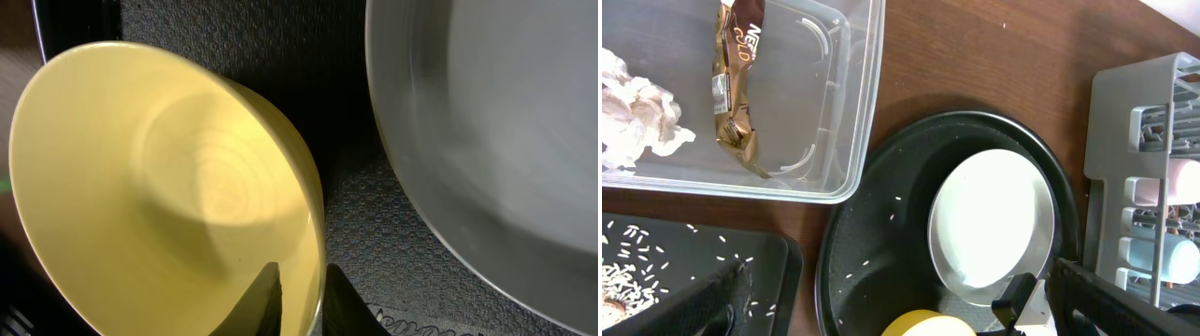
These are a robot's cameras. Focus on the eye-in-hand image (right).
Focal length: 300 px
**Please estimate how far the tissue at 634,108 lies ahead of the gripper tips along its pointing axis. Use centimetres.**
about 13.2 centimetres

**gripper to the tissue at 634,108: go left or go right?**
left

